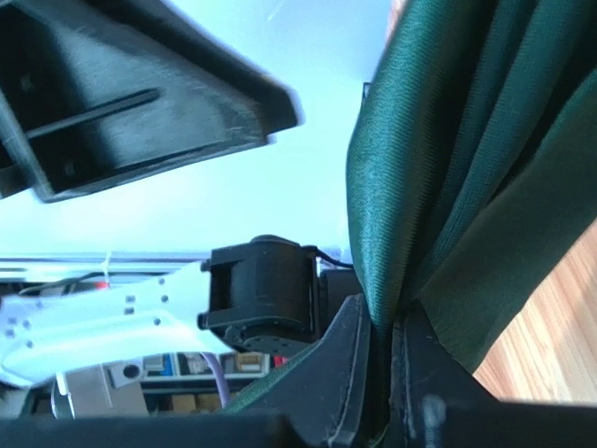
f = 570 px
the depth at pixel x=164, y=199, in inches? ~31 inches
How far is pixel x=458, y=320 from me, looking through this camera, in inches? ~6 inches
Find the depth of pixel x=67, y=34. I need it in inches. ~8 inches
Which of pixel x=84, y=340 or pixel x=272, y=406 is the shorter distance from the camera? pixel x=272, y=406
